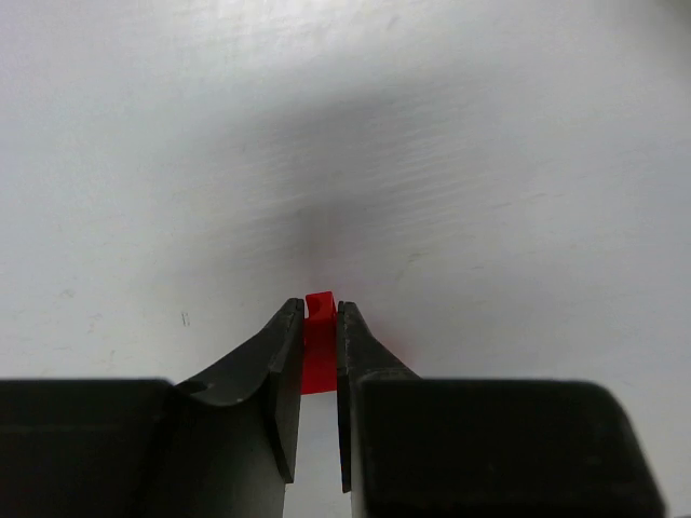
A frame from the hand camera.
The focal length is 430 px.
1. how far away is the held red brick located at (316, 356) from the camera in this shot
Looks like 5.8 inches.
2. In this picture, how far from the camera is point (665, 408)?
Depth: 8.5 inches.
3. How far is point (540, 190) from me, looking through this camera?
Somewhere near 6.5 inches.
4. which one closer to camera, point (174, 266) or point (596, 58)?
I'd say point (596, 58).
